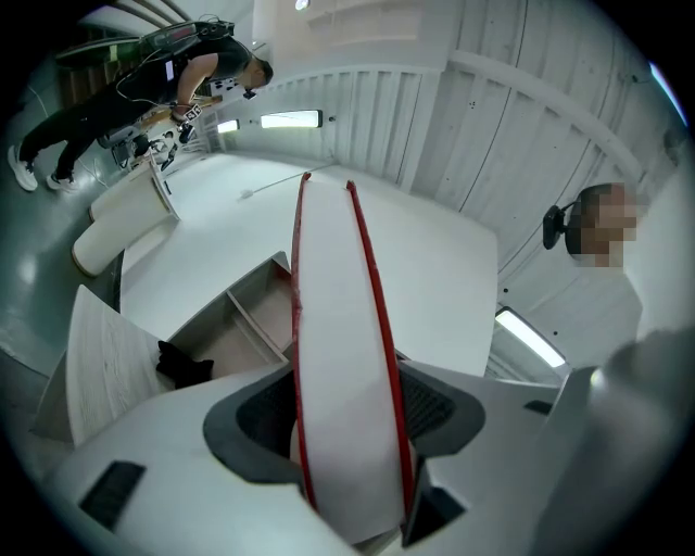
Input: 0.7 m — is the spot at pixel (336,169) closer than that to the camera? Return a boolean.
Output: false
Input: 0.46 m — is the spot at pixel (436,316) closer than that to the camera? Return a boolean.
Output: false
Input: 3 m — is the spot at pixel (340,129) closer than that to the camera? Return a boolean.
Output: true
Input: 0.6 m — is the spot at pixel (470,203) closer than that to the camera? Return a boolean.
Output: false
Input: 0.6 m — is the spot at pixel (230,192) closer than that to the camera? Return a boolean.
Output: false
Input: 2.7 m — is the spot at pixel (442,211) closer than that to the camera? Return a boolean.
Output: true
